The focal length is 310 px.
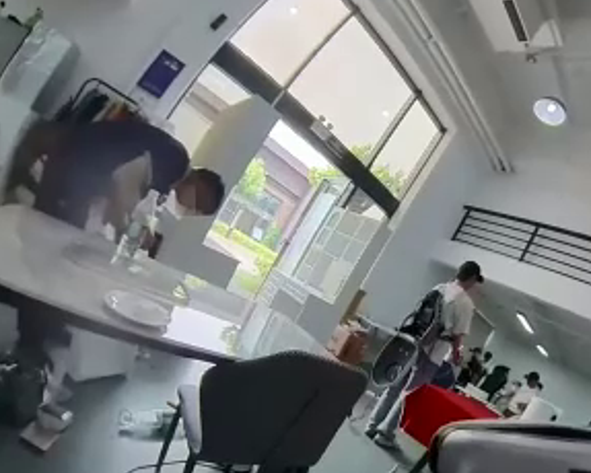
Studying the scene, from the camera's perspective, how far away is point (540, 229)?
412.4 centimetres

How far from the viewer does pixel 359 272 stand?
12.245ft

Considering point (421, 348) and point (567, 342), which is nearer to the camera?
point (421, 348)

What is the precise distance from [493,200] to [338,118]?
124.81 inches

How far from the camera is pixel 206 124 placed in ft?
13.641

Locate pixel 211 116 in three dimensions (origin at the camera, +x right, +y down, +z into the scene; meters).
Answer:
(-1.091, -1.515, 4.165)

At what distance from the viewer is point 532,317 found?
4.392 metres

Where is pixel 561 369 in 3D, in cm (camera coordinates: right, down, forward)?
(526.3, 248.6, 427.1)

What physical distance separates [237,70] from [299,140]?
125.4 centimetres

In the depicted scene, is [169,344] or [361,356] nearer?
[169,344]

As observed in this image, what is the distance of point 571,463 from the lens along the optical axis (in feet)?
0.183

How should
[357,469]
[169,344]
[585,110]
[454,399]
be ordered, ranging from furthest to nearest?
[585,110] > [357,469] > [454,399] > [169,344]

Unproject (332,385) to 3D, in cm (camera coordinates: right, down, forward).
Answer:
(7.8, 37.6, 73.2)

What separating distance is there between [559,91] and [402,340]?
541.4 cm

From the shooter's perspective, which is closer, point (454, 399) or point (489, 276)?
point (454, 399)

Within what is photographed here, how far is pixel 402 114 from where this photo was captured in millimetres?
5068

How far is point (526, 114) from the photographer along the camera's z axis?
4.939 metres

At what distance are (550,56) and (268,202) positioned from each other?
16.143 feet

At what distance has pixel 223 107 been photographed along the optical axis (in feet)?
13.759

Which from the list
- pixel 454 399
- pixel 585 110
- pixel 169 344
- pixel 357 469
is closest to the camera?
pixel 169 344

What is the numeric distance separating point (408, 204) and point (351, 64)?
92.42 inches

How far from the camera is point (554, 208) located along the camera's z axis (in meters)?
4.081

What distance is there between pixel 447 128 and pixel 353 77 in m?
2.073
